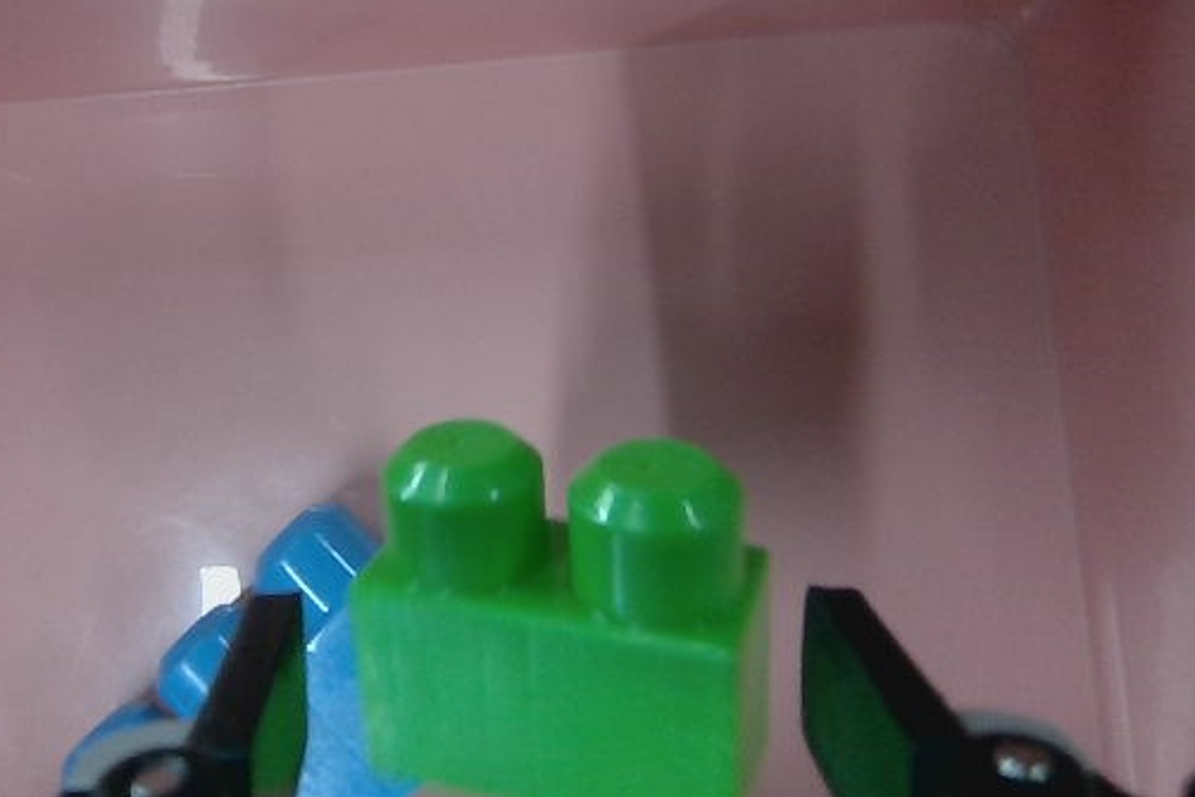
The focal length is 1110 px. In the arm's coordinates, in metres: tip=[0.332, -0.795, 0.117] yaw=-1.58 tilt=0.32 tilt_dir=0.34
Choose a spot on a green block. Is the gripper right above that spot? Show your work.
Green block: at (572, 634)
Where the gripper would land: (550, 638)
Gap right in the image ≈ 0.004 m
Gap up in the image ≈ 0.004 m
Image right, in the arm's axes = (cos(yaw), sin(yaw)) = (cos(-1.58), sin(-1.58)) = (-0.009, -1.000)
Image up, in the arm's axes = (-sin(yaw), cos(yaw)) = (1.000, -0.009)
Move = gap right × image right + gap up × image up = 0.004 × (-0.009, -1.000) + 0.004 × (1.000, -0.009) = (0.004, -0.004) m
New position = tip + move = (0.332, -0.795) + (0.004, -0.004) = (0.336, -0.799) m
Distance to move = √(0.004² + (-0.004)²) = 0.006 m
Lined up (within 0.02 m)? 0.006 < 0.02, so yes
